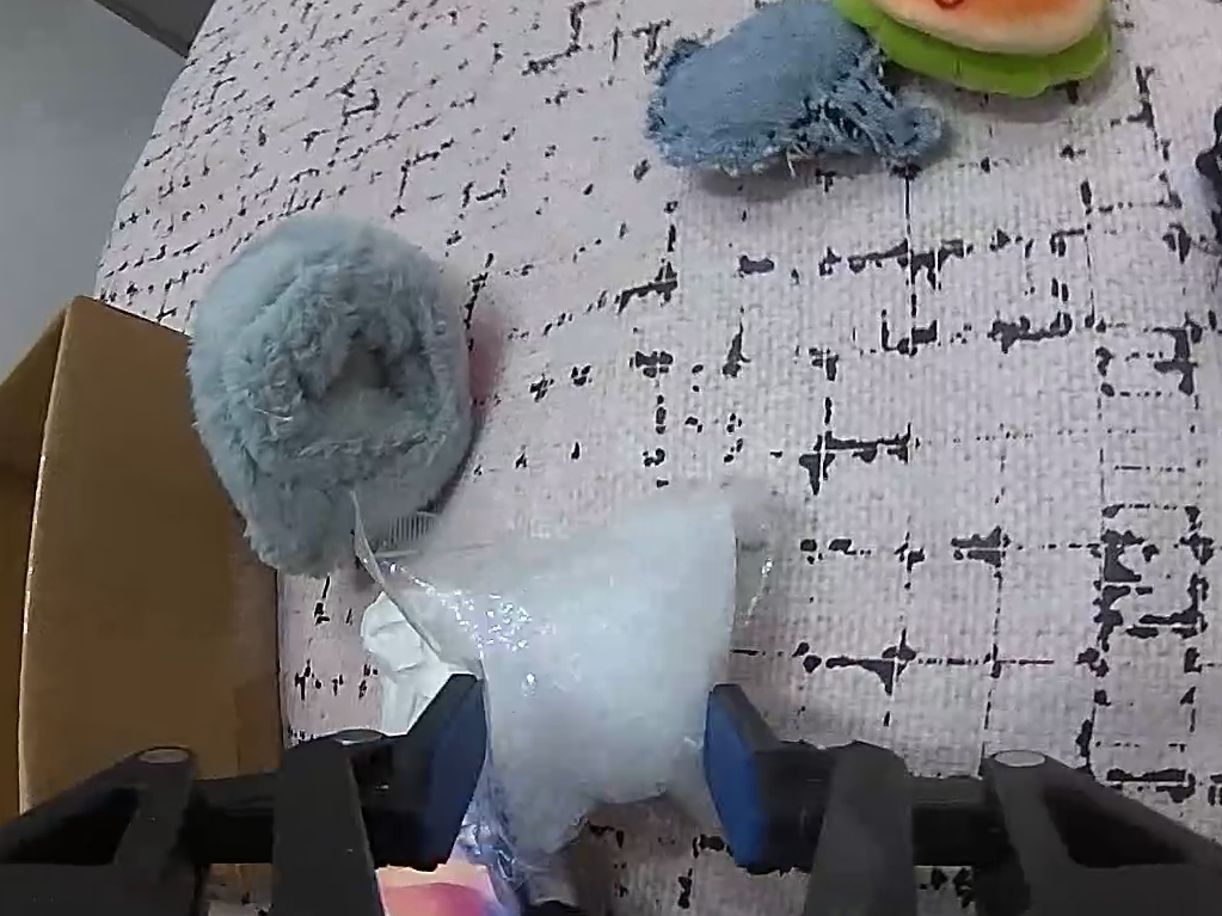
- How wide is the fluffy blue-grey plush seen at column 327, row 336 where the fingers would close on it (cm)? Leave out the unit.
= 7.8
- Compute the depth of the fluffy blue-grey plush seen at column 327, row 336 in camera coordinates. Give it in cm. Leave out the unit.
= 21.7
